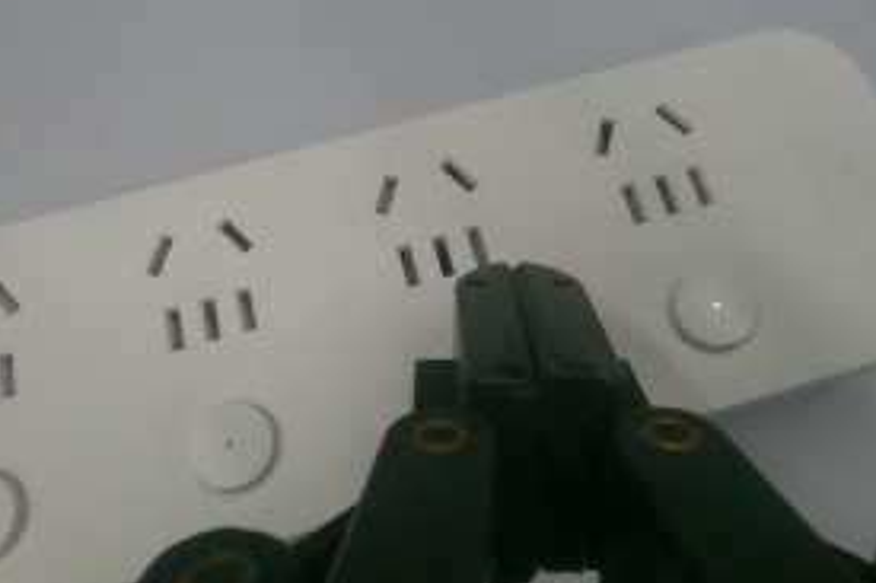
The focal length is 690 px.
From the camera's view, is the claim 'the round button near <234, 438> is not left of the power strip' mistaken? No
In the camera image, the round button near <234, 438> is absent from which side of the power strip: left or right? Left
